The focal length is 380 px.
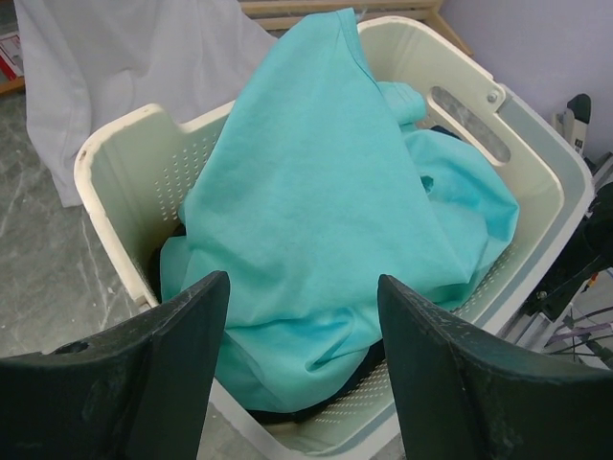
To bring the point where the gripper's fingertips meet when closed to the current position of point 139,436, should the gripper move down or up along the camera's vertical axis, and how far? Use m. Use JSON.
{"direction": "down", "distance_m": 0.021}

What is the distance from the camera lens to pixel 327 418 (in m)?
0.294

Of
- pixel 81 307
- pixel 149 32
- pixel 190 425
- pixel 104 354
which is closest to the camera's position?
pixel 104 354

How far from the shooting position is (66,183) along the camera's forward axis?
0.404 meters

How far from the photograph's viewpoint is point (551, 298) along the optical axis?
0.480 metres

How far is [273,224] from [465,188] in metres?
0.179

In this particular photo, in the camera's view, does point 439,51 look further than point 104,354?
Yes

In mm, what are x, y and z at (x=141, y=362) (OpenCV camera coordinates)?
(-32, 25, 73)

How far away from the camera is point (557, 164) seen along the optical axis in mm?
348

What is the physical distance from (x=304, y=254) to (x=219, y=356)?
0.391 ft

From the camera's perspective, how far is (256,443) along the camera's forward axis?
183mm

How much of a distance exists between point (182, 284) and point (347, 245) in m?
0.143

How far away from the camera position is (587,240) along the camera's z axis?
454 mm

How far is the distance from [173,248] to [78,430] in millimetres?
290

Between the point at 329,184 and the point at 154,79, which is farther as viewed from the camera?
the point at 154,79

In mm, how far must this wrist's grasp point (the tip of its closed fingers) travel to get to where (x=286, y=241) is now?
154

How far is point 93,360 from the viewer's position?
0.206ft

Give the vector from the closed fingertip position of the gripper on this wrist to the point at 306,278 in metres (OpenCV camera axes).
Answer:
(0.000, 0.018, 0.152)

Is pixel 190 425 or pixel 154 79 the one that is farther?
pixel 154 79

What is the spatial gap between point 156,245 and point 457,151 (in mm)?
303

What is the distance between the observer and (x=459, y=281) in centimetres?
28.5

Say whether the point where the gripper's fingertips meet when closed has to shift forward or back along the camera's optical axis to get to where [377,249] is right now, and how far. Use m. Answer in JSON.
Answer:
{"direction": "forward", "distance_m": 0.143}

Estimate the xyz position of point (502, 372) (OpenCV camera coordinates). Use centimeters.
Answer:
(3.0, 2.1, 5.6)

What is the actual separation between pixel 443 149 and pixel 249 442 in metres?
0.287

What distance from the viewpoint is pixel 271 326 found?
309 millimetres

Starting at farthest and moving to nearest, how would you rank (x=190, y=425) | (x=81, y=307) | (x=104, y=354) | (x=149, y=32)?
1. (x=149, y=32)
2. (x=81, y=307)
3. (x=190, y=425)
4. (x=104, y=354)

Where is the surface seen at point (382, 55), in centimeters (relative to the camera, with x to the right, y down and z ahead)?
(8.4, -19.3, 40.5)
